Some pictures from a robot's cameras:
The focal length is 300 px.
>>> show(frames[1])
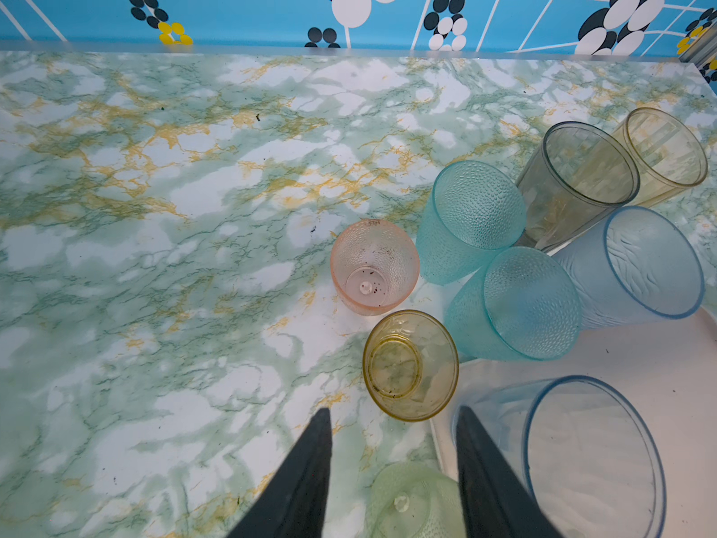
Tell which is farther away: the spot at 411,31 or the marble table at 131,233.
The spot at 411,31.

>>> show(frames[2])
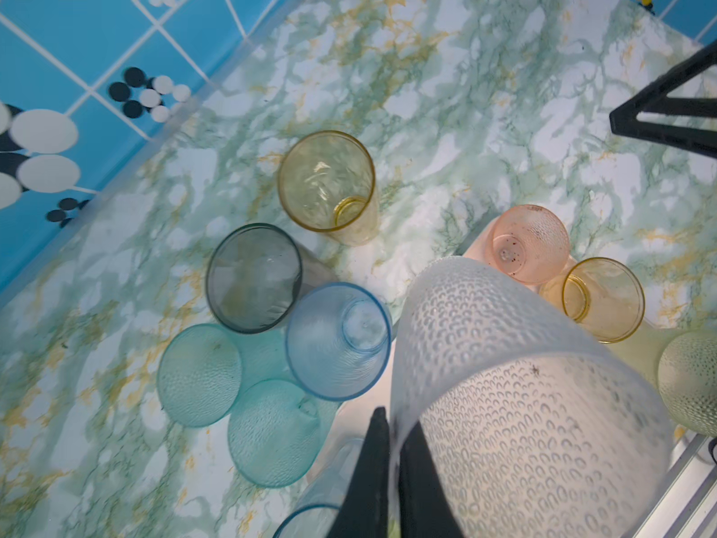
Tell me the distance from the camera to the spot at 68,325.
Approx. 0.45 m.

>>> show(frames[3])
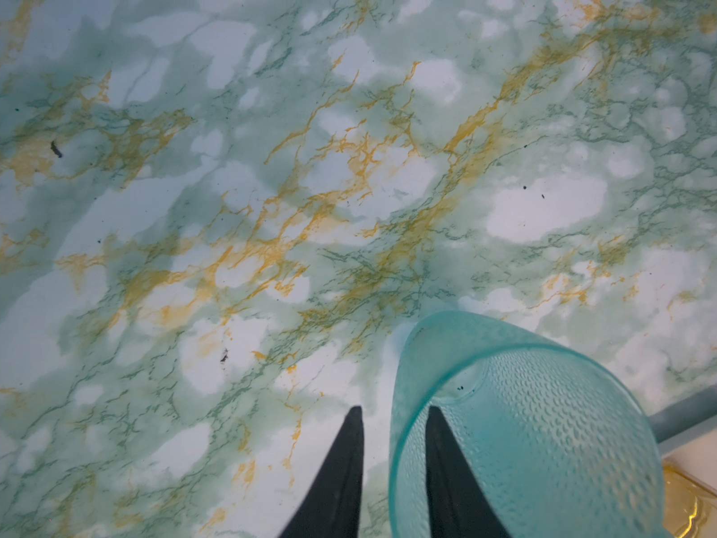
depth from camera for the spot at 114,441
Approx. 0.22 m.

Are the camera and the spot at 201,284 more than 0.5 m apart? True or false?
False.

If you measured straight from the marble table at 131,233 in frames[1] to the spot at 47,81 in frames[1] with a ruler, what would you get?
Approx. 0.21 m.

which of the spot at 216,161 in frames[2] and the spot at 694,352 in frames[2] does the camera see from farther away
The spot at 216,161 in frames[2].

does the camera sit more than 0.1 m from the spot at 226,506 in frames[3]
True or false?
True.

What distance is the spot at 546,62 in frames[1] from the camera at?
Approx. 0.46 m.

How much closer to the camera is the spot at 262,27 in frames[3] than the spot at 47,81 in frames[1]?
0.17 m.

